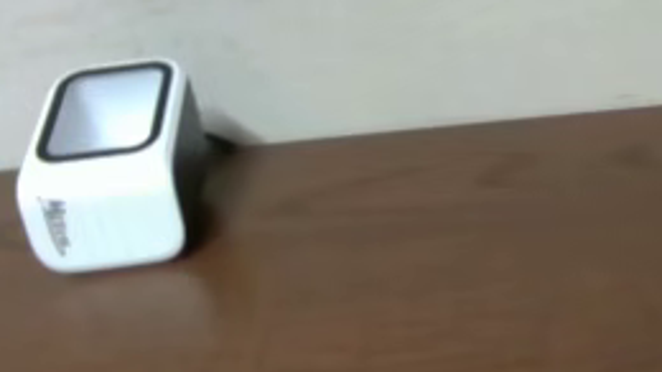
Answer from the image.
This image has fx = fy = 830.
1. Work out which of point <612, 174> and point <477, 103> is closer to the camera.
point <612, 174>
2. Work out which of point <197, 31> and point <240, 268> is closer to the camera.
point <240, 268>
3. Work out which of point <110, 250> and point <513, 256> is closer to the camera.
point <513, 256>
